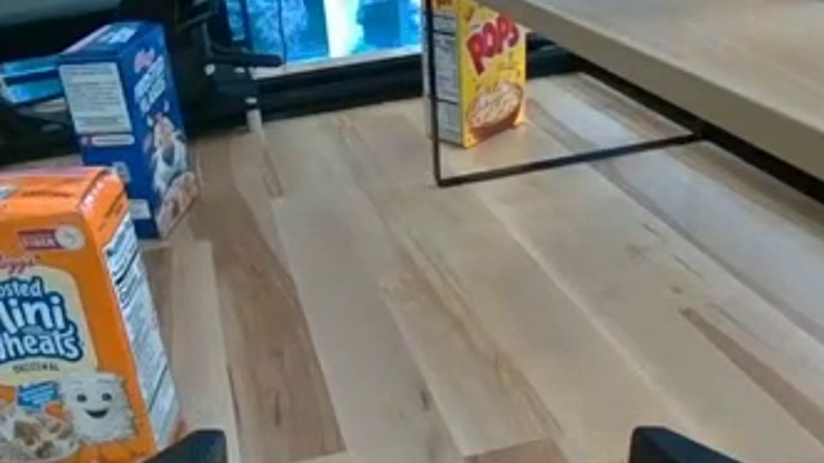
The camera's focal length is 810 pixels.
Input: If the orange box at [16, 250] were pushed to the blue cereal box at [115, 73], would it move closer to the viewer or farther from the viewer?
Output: farther
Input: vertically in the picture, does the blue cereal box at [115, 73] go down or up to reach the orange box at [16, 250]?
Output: down
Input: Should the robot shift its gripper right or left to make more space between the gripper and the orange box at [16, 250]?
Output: right
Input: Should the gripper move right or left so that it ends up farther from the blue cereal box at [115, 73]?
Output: right
